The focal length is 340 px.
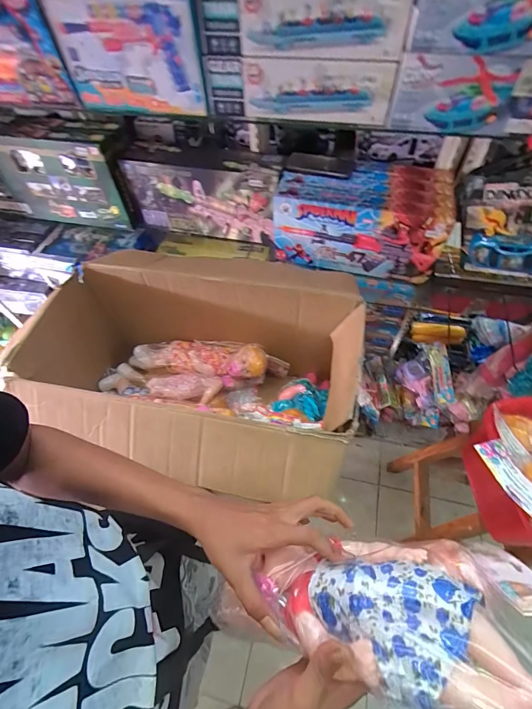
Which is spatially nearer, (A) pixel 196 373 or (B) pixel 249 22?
(B) pixel 249 22

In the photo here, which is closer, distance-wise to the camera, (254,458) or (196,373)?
(254,458)

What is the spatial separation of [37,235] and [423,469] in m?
1.538

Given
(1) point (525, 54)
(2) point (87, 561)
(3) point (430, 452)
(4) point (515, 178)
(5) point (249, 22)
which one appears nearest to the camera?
(2) point (87, 561)

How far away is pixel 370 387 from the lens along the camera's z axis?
4.714 feet

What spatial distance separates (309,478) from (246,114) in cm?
61.0

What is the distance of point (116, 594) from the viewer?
0.320 metres

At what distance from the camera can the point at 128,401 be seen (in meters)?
0.586

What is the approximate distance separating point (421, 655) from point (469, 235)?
790 millimetres

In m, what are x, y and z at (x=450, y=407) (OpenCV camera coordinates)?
(0.729, 0.210, 1.345)

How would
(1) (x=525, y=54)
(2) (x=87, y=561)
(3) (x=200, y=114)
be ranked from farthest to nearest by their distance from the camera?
(3) (x=200, y=114)
(1) (x=525, y=54)
(2) (x=87, y=561)

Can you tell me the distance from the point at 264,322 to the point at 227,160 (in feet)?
1.416

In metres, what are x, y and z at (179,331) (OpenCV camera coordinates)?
(-0.229, -0.061, 0.900)

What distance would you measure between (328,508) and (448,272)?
1.086m

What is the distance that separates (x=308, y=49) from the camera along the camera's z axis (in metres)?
0.503

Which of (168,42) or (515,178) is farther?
(515,178)

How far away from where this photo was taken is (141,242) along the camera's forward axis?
1128mm

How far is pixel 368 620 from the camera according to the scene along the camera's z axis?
0.296m

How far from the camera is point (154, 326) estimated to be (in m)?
0.898

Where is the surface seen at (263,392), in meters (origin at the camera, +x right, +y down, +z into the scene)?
(-0.008, 0.107, 0.958)

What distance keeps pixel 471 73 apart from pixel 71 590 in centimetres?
74.6

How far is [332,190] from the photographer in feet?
2.680

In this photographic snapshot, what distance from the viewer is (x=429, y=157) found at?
87.0 centimetres
